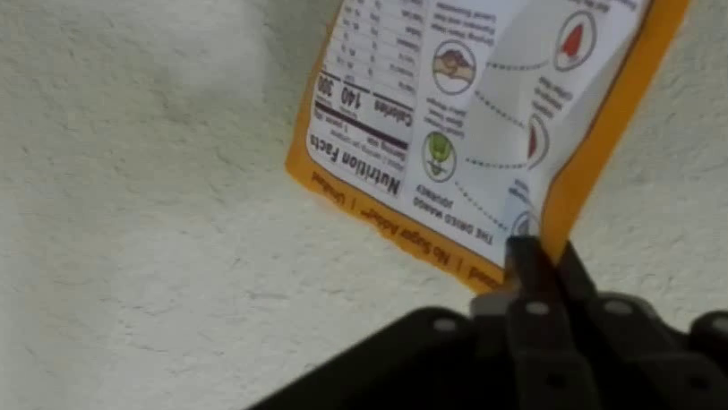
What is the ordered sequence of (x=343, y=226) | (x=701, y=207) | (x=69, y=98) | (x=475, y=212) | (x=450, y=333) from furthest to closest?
(x=69, y=98) > (x=343, y=226) > (x=701, y=207) > (x=475, y=212) > (x=450, y=333)

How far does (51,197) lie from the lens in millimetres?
303

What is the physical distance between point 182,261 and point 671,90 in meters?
0.204

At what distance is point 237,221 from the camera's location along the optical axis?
27.3cm

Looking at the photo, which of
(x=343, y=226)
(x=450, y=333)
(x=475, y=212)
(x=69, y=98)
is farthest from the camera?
(x=69, y=98)

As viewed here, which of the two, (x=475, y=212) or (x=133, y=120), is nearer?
(x=475, y=212)

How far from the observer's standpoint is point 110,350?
30.2cm

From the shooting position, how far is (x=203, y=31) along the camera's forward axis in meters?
0.269

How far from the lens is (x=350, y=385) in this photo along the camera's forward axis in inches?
3.98

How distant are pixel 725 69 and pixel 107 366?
279mm

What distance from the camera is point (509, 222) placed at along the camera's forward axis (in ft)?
0.554

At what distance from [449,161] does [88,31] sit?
18.6 cm

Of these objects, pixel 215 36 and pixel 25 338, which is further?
pixel 25 338

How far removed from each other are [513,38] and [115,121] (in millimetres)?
190

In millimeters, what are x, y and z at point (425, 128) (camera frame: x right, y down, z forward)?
(18, -22, 186)

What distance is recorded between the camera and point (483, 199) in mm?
175

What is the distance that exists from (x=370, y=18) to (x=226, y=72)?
0.090m

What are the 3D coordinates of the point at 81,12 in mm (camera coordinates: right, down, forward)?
(-119, -82, 289)

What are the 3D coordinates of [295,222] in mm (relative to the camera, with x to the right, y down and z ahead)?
(-27, 7, 264)

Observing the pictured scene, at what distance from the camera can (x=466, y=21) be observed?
0.563 feet

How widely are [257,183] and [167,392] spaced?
0.104 m

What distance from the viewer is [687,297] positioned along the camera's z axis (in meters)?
0.227

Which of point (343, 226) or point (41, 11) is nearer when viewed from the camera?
point (343, 226)
